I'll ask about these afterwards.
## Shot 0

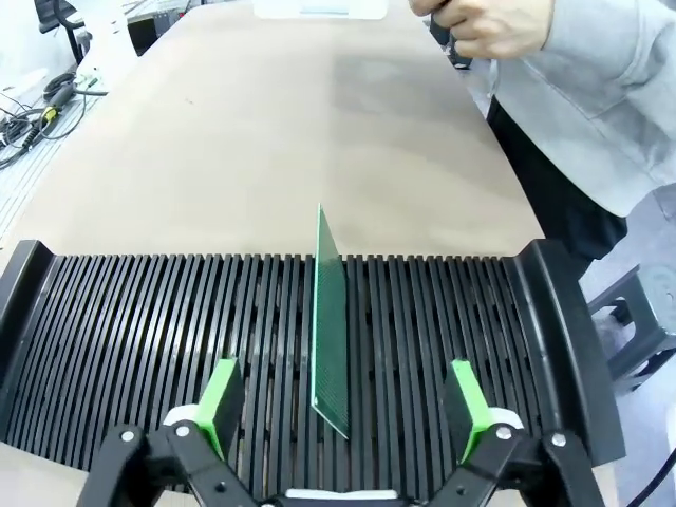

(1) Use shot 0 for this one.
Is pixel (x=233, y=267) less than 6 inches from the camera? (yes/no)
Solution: No.
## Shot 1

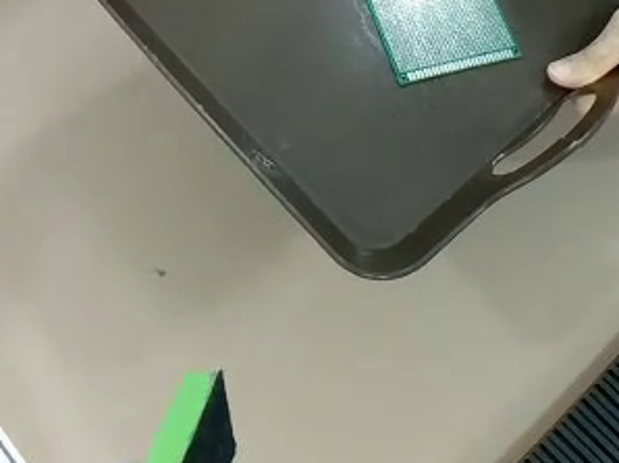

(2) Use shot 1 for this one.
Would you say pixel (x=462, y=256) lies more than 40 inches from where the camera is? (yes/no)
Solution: No.
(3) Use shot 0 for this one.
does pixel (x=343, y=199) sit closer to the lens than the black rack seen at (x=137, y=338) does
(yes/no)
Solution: No.
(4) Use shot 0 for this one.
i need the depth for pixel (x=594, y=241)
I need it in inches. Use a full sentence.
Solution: As far as I can tell, pixel (x=594, y=241) is 17.3 inches from the camera.
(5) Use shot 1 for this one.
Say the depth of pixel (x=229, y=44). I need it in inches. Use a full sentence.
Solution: In camera coordinates, pixel (x=229, y=44) has a depth of 17.6 inches.
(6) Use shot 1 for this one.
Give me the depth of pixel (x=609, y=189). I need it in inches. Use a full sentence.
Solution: The distance between the lens and pixel (x=609, y=189) is 23.4 inches.
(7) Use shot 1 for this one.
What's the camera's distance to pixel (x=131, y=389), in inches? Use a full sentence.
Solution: From the lens, pixel (x=131, y=389) is about 22.4 inches away.
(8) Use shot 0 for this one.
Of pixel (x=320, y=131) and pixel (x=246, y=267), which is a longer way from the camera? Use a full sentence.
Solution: Ranking pixel (x=320, y=131) and pixel (x=246, y=267) by depth, the farther comes out as pixel (x=320, y=131).
